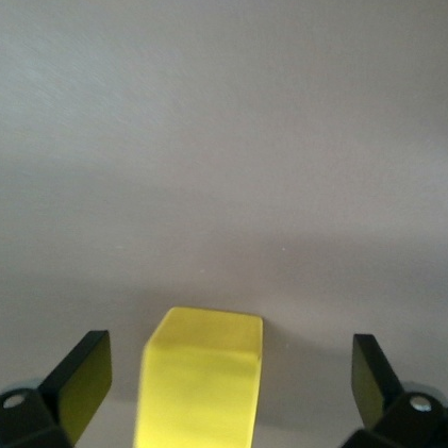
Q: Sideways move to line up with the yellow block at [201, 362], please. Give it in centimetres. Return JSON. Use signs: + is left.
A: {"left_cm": 1.4}
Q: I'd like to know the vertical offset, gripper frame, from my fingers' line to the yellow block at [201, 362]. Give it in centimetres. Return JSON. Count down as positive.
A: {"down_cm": 1.1}
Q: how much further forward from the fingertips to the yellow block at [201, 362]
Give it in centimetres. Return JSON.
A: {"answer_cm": 0.6}
